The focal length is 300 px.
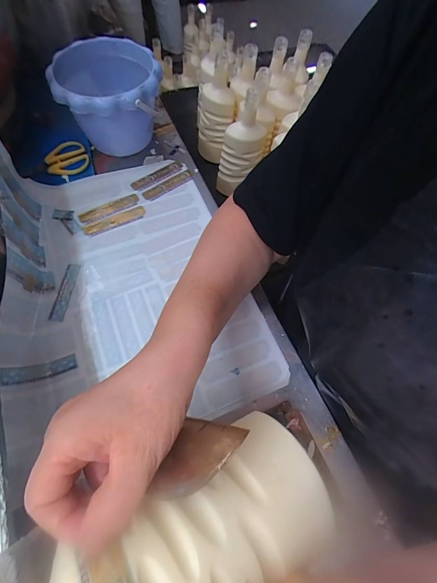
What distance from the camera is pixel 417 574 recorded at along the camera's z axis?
0.204 meters

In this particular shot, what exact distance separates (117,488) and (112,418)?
0.119ft

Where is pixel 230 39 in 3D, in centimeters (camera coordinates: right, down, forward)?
(6.2, -127.3, 153.1)

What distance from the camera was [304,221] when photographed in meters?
0.292

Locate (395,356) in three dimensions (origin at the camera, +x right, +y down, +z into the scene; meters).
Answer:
(0.134, 0.049, 0.229)

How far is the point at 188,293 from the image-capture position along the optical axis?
242mm

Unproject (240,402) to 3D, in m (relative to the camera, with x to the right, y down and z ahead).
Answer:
(0.025, 0.131, 0.357)

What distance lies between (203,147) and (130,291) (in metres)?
0.649

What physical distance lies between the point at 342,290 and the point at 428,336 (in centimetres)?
7.1

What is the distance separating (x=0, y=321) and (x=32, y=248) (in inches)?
4.64

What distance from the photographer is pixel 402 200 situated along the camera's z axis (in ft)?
0.676

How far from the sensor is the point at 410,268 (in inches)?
8.20

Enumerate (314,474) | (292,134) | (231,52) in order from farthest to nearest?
(231,52) → (292,134) → (314,474)

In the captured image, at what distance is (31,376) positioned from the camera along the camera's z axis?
0.343 m

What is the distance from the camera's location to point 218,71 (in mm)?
738

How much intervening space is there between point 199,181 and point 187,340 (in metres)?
0.362

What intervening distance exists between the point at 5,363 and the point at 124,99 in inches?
13.81

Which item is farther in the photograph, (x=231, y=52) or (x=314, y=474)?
(x=231, y=52)

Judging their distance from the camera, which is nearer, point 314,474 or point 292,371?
point 314,474

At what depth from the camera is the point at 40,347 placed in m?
0.362

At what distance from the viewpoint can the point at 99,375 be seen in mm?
356

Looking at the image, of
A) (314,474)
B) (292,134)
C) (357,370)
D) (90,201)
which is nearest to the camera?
(314,474)

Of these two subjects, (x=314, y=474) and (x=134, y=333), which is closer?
(x=314, y=474)
